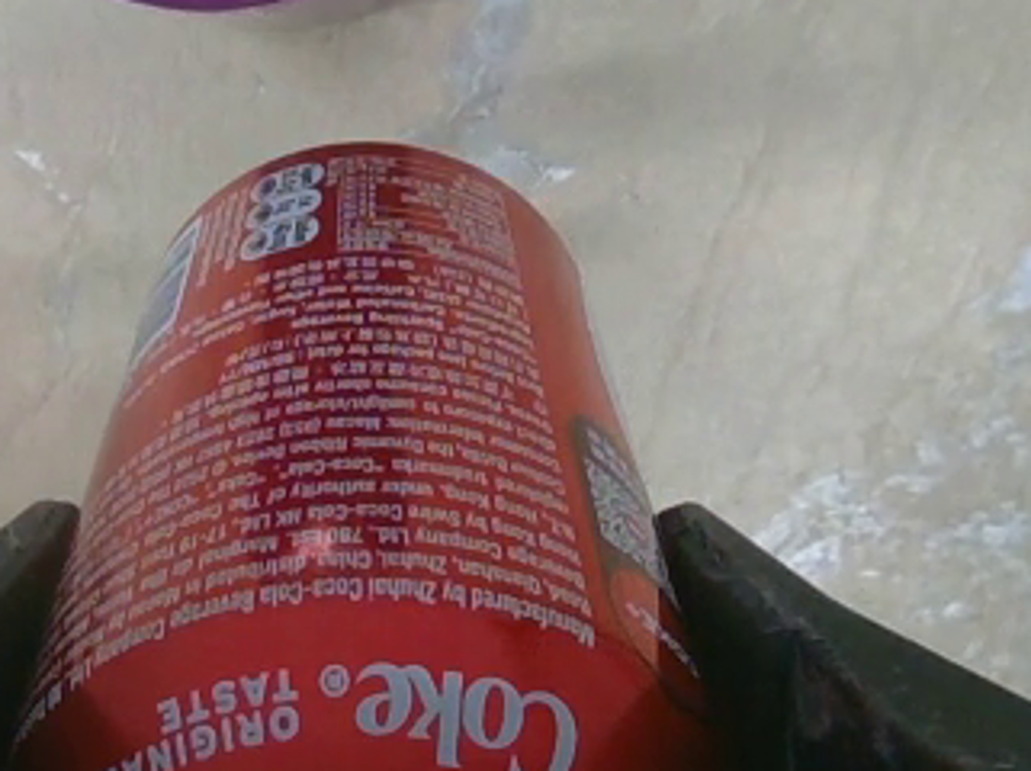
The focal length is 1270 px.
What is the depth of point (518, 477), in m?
0.113
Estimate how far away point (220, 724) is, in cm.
9.2
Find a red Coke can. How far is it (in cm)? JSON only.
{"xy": [364, 416], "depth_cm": 11.5}
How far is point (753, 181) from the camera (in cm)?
23.8
